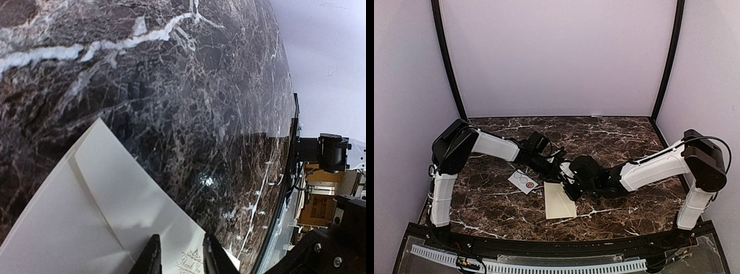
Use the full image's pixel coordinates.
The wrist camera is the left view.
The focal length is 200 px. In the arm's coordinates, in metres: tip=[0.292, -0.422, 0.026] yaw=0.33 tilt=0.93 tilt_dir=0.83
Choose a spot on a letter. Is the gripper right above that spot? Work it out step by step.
Letter: pixel (191, 265)
Spot straight below the gripper: (167, 235)
Error right in the image ≈ 0.021 m
Error up in the image ≈ -0.036 m
Image right, in the arm's axes = (cos(yaw), sin(yaw)) = (cos(0.33), sin(0.33)) = (0.946, 0.324)
Image up, in the arm's axes = (-sin(yaw), cos(yaw)) = (-0.324, 0.946)
Move = error right × image right + error up × image up = 0.021 × (0.946, 0.324) + (-0.036) × (-0.324, 0.946) = (0.032, -0.027) m
Target = tip + move = (0.292, -0.422) + (0.032, -0.027) = (0.324, -0.449) m
Distance to move = √(0.032² + (-0.027)²) = 0.042 m
Lined up (within 0.02 m)? 0.042 ≥ 0.02, so no
